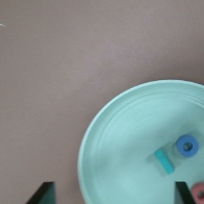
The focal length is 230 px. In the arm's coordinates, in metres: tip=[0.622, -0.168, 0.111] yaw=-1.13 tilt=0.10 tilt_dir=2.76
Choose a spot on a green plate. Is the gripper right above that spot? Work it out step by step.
Green plate: pixel (116, 153)
Where the gripper would land: (127, 140)
Offset right in the image ~ -0.013 m
Offset up in the image ~ -0.016 m
Image right, in the arm's axes = (cos(yaw), sin(yaw)) = (cos(-1.13), sin(-1.13)) = (0.427, -0.904)
Image up, in the arm's axes = (-sin(yaw), cos(yaw)) = (0.904, 0.427)
Move = offset right * image right + offset up * image up = -0.013 * (0.427, -0.904) + (-0.016) * (0.904, 0.427) = (-0.020, 0.005) m
Target = tip + move = (0.622, -0.168) + (-0.020, 0.005) = (0.602, -0.163) m
Distance to move = sqrt((-0.020)**2 + 0.005**2) = 0.021 m
Lined up (within 0.02 m)? 0.021 >= 0.02, so no
